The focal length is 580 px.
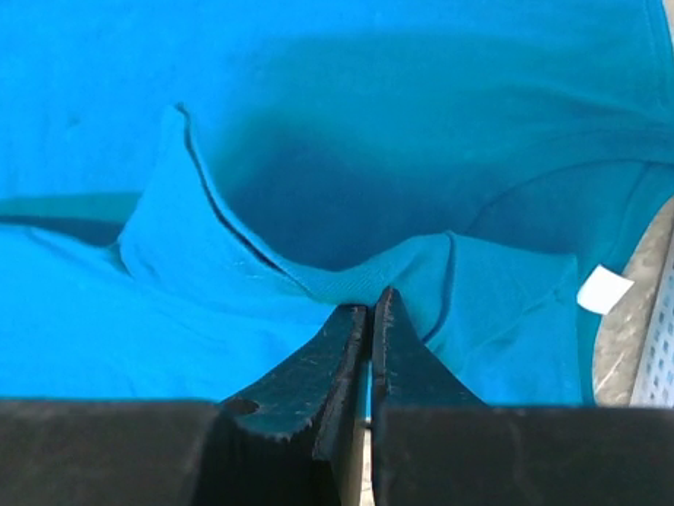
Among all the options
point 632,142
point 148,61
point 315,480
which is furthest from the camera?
point 632,142

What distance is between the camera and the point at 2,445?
0.035 meters

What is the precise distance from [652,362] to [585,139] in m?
0.130

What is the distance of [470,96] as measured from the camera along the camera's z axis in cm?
27.4

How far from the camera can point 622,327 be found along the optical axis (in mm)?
323

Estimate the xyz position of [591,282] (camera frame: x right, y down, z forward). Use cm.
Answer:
(13.9, 1.6, 30.1)

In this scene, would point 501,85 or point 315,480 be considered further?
point 501,85

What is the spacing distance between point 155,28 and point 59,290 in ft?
0.439

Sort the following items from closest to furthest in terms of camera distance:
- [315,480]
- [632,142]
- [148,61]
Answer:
[315,480]
[148,61]
[632,142]

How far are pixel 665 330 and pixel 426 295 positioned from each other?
0.611 ft

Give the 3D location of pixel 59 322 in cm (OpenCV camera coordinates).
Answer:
(-13.6, 3.4, 29.8)

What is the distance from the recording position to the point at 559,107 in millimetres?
277

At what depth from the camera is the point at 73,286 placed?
0.952 ft

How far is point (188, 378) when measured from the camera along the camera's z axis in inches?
11.91

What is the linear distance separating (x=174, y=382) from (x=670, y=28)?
12.28 inches

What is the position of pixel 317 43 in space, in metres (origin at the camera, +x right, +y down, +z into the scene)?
(-0.009, -0.097, 0.262)

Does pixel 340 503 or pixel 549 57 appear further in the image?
pixel 549 57

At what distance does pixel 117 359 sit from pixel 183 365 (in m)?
0.034

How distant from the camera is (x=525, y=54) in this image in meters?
0.269

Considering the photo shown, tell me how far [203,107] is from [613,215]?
0.217 metres

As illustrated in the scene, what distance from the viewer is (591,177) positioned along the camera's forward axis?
290mm

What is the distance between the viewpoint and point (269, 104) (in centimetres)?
26.9

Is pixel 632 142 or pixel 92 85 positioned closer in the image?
pixel 92 85
